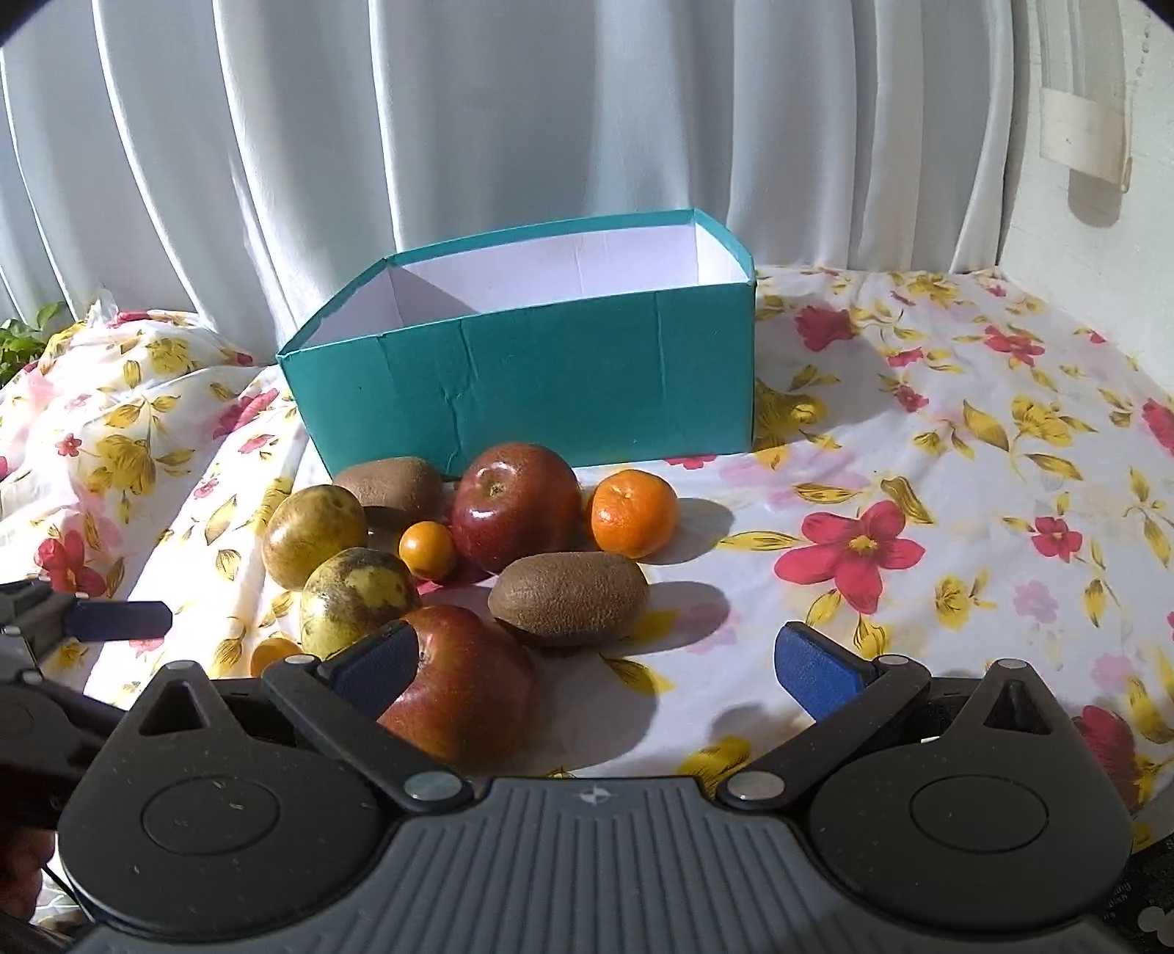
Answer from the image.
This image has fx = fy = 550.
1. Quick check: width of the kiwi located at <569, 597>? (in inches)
1.6 in wide.
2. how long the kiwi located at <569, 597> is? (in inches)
Estimated 2.6 in.
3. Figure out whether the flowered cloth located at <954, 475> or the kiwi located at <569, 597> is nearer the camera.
Closer: the kiwi
